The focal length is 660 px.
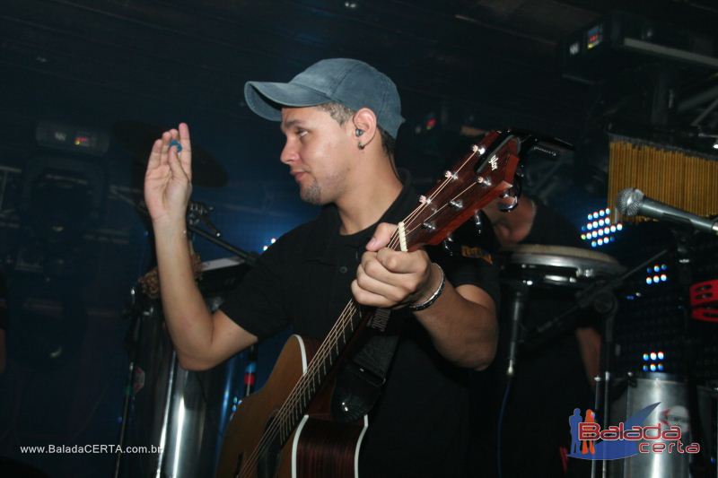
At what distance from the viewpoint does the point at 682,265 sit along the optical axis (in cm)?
312

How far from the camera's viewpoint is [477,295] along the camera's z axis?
2250 millimetres

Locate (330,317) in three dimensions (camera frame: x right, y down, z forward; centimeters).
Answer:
(-11, 31, 258)

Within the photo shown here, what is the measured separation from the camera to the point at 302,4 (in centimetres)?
534

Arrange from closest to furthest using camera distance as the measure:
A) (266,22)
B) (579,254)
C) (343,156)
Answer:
(343,156) < (579,254) < (266,22)

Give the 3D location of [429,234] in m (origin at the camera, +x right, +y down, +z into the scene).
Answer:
(0.18, -0.01, 1.66)

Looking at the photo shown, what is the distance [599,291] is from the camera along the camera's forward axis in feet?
10.6

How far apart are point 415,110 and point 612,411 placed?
177 inches

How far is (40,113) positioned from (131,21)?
2396mm

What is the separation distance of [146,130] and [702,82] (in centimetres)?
385

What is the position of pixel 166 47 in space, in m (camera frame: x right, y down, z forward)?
(-1.79, -1.78, 6.11)

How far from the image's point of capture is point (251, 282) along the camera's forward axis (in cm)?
298

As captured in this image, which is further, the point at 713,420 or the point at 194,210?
the point at 194,210

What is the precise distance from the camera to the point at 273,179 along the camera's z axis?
8.23 meters

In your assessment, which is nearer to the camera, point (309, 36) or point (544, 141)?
point (544, 141)

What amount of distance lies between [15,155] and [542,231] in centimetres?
646

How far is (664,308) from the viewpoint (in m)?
4.54

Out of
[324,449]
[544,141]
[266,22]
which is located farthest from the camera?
[266,22]

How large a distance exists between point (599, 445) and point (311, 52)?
432cm

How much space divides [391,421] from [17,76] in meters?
6.14

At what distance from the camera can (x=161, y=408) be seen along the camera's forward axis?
433cm

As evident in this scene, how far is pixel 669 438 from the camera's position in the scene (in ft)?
9.11

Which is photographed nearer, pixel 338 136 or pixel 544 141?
pixel 544 141
